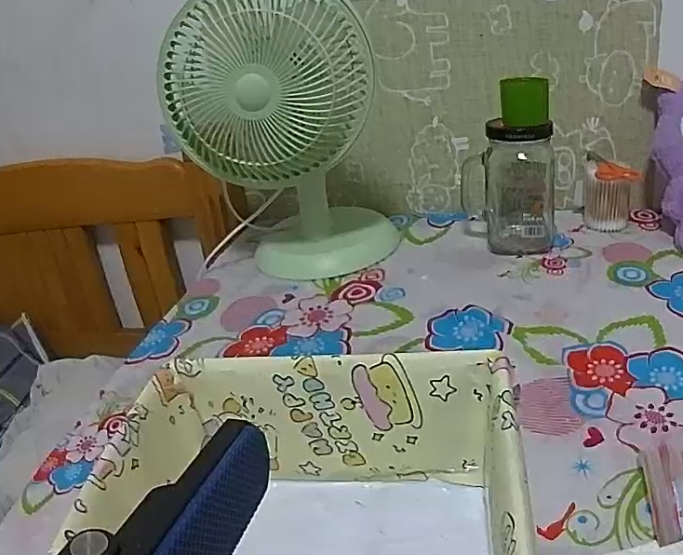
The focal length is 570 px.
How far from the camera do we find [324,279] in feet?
2.025

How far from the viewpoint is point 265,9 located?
0.466 meters

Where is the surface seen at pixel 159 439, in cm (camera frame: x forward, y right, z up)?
(29.6, -10.3, -8.6)

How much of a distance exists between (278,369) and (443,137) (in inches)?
19.08

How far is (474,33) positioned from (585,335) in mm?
399

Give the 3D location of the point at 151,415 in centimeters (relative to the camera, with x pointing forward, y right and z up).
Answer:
(29.4, -10.6, -7.3)

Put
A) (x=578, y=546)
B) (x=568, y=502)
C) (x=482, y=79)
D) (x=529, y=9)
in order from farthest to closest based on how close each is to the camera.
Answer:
(x=482, y=79), (x=529, y=9), (x=568, y=502), (x=578, y=546)

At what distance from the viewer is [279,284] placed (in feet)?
2.047

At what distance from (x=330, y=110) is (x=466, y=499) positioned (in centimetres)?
35.4

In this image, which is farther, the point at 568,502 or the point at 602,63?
the point at 602,63

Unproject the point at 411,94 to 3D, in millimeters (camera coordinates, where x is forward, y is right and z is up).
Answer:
(690, 81, 228)

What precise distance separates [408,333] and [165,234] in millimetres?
495

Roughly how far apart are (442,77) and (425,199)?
0.163 m

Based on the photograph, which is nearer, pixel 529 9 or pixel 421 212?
pixel 529 9

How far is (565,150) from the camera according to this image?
0.669 meters

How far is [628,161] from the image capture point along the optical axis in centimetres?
65.2

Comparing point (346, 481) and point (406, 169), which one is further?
point (406, 169)

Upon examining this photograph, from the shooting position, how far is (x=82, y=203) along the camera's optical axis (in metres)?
0.847

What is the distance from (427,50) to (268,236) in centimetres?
29.7

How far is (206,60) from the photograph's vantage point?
1.627 ft

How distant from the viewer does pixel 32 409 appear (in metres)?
0.763

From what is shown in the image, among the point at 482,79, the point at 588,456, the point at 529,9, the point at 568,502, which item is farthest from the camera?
the point at 482,79

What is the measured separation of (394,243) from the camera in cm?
65.6
